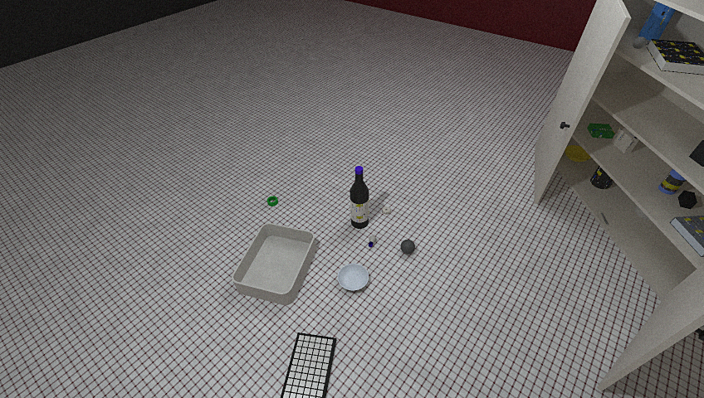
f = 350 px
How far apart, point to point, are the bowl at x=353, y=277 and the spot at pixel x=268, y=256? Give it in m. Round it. 0.3 metres
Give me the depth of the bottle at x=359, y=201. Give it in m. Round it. 1.4 metres
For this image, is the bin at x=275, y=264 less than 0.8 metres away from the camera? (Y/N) N
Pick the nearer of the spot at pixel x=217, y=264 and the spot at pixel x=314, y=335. the spot at pixel x=314, y=335
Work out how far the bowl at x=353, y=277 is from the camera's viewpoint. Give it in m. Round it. 1.3 metres
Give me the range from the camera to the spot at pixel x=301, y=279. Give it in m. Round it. 1.3 metres
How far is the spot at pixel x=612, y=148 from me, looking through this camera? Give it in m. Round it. 1.5 metres
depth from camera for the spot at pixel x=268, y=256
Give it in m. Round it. 1.4 metres
